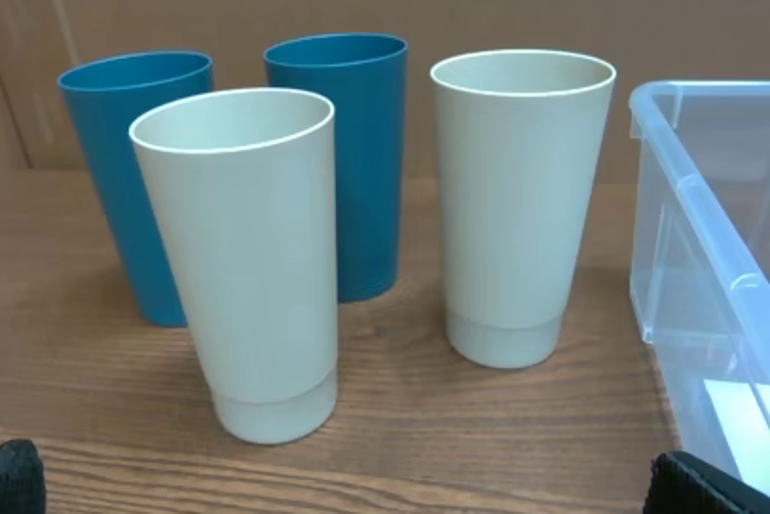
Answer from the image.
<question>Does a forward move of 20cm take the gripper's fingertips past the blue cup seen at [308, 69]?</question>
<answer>no</answer>
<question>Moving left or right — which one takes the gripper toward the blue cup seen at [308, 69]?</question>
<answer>left</answer>
